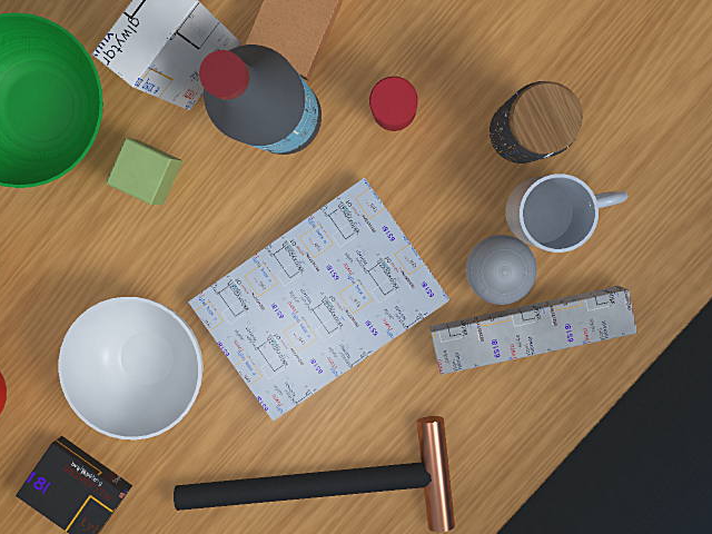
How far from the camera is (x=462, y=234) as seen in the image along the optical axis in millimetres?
871

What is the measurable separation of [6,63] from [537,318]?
575 mm

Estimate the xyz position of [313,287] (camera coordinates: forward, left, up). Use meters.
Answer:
(0.859, 0.042, -0.020)

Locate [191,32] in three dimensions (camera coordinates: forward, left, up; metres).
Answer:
(0.719, 0.134, 0.191)

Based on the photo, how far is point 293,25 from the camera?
0.832 m

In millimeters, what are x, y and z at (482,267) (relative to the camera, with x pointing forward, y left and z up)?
(813, -117, -1)

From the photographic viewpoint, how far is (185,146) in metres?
0.877

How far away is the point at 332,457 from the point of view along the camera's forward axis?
0.895m

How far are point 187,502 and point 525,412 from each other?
0.350 meters

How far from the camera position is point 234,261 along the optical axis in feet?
2.901

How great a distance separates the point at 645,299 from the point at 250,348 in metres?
0.392

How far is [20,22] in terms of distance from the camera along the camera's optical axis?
32.78 inches

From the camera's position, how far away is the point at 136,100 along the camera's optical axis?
2.875 feet

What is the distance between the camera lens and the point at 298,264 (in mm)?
858

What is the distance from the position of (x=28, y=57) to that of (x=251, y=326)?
1.131 feet

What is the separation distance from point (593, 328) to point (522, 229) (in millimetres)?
136

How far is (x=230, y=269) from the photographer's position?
2.903 ft

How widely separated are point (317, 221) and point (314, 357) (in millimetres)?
133
